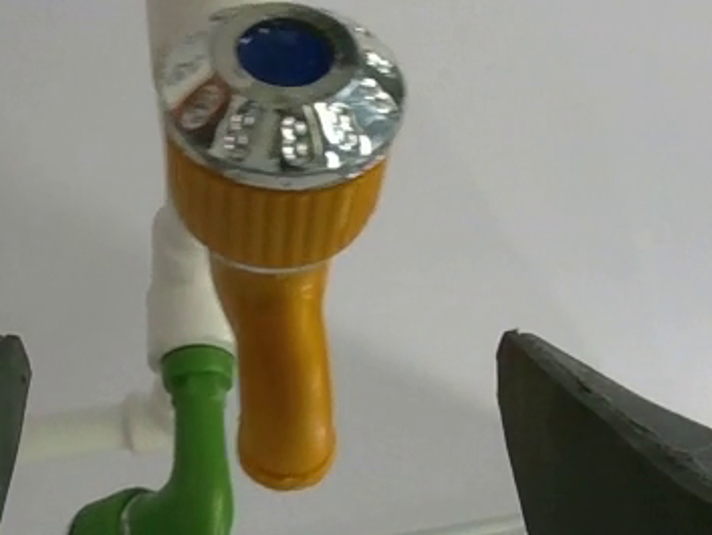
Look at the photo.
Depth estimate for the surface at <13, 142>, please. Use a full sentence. The distance between the lens and the surface at <13, 142> is 574 mm.
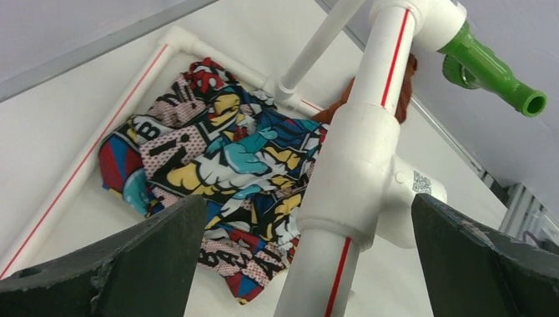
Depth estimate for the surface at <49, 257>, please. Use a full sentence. The distance between the lens and the surface at <49, 257> is 432 mm.
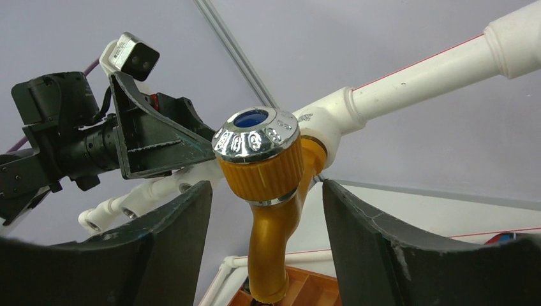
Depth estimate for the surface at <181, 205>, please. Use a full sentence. The distance between the lens and the surface at <181, 205> is 104 mm.
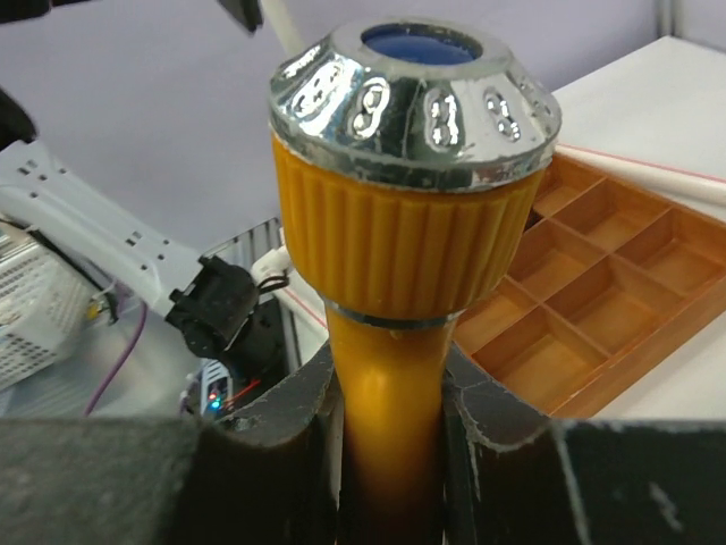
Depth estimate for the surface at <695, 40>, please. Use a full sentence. The distance between the lens and the surface at <695, 40> is 716 mm.
